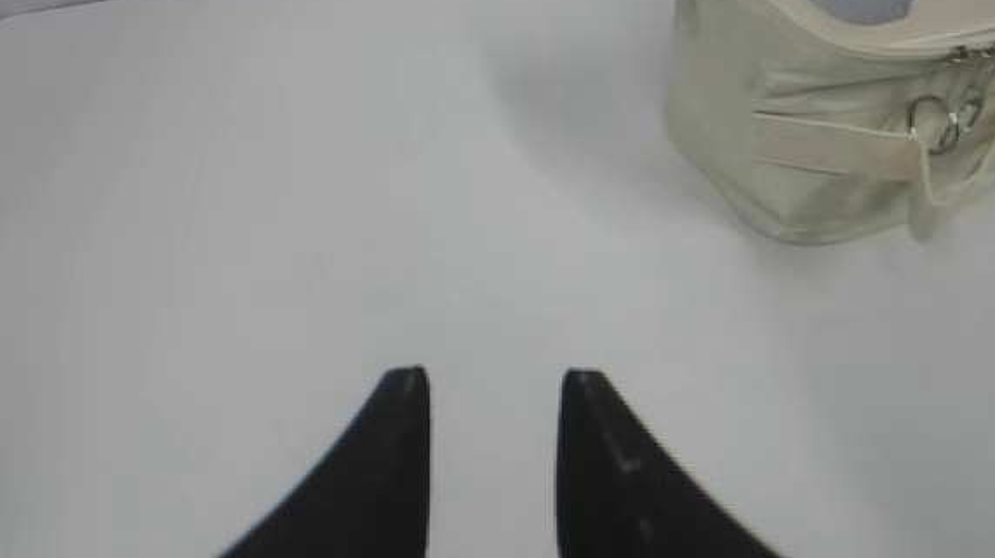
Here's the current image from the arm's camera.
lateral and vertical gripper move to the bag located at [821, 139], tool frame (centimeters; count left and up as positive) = (-16.1, -4.6)
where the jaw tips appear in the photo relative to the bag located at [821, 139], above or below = below
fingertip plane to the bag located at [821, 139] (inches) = 11.5
